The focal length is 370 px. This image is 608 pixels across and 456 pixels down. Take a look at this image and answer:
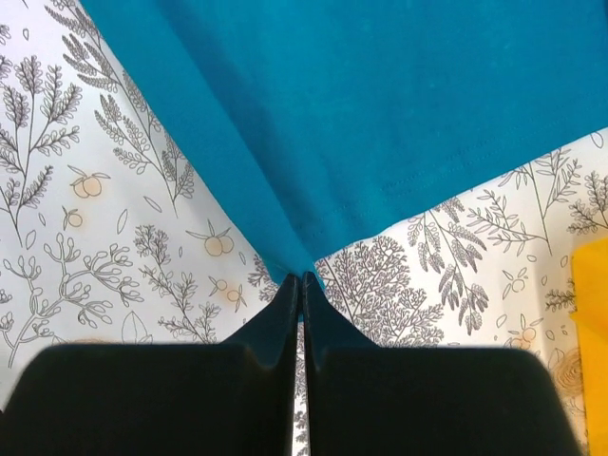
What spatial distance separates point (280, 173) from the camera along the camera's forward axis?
183mm

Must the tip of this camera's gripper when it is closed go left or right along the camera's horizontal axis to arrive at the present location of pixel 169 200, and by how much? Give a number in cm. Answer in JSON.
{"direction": "left", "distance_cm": 6.6}

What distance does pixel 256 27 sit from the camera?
16.2 cm

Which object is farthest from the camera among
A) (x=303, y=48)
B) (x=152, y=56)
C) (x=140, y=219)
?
(x=140, y=219)

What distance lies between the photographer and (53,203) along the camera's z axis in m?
0.182

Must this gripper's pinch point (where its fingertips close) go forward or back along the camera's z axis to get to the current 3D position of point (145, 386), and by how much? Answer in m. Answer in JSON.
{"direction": "back", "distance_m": 0.118}

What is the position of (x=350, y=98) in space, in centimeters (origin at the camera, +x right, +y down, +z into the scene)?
(2.1, -6.3, 17.4)

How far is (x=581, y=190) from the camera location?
0.201m

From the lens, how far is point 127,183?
0.597 ft

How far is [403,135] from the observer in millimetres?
181

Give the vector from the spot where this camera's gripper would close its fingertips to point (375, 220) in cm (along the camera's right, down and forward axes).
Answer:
(3.8, -2.5, 4.5)

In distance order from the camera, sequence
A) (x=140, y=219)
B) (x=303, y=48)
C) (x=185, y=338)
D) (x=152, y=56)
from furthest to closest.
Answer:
(x=185, y=338)
(x=140, y=219)
(x=303, y=48)
(x=152, y=56)

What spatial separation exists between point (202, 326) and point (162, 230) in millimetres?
59

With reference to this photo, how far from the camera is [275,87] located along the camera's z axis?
0.560ft

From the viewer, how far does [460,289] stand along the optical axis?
215 millimetres

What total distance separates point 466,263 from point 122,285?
190 mm

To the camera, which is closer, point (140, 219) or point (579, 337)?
point (140, 219)

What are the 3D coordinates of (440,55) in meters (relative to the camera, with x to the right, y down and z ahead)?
(0.063, -0.082, 0.171)

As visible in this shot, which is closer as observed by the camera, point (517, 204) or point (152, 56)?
point (152, 56)

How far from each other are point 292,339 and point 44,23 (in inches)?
6.84

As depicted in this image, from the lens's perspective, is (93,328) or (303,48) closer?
(303,48)

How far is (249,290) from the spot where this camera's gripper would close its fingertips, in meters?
0.064

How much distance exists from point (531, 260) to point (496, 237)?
0.028 metres

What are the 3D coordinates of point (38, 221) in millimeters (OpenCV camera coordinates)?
(-133, -5, 185)

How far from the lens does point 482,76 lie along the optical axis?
0.575 feet

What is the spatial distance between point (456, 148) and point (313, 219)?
0.262 ft

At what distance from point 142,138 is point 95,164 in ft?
0.087
